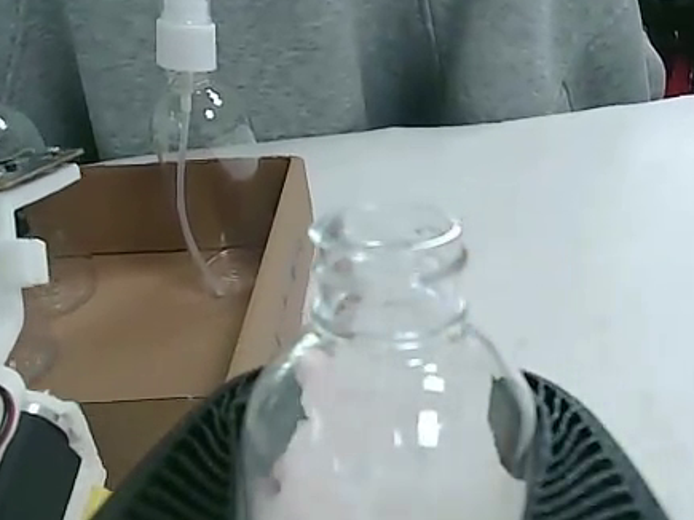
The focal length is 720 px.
The distance between the lens and the surface at 144,78 is 44.0 centimetres.
The surface at 602,358 and the surface at 144,78 are 30.6 centimetres apart.
The surface at 458,85 has a depth from the camera of 47.3 centimetres.
The surface at 307,77 sits deeper in the scene than the surface at 185,321, by 10.8 centimetres.
The distance from the camera to the surface at 107,262 comes out to 38.3 centimetres.
The distance from the camera to the surface at 602,358 comes out to 29.2 centimetres.
